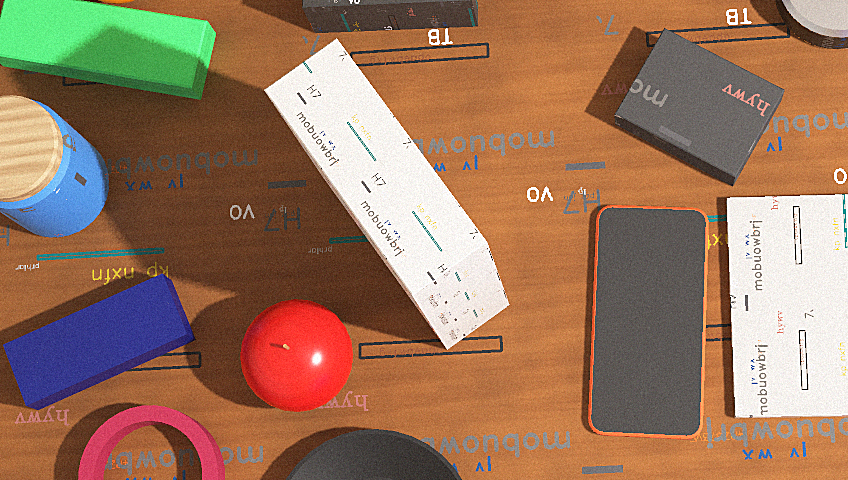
**Question:** camera to the block located at (107, 45) distance pls
Answer in feet. Roughly is fine.
**Answer:** 4 feet

**Question:** Estimate depth: the box located at (698, 106). Answer in feet. Roughly is fine.
**Answer:** 4 feet

**Question:** Estimate the distance between the camera and pixel (226, 54). Answer in feet. Roughly is fine.
**Answer:** 4 feet

**Question:** Pick the nearer of pixel (398, 6) and pixel (436, 258).
**Answer:** pixel (436, 258)

**Question:** distance from camera to the phone located at (649, 322)? Answer in feet. Roughly is fine.
**Answer:** 4 feet

**Question:** Judge whether pixel (463, 272) lies more than 5 feet away from the camera. Yes or no?
**Answer:** no

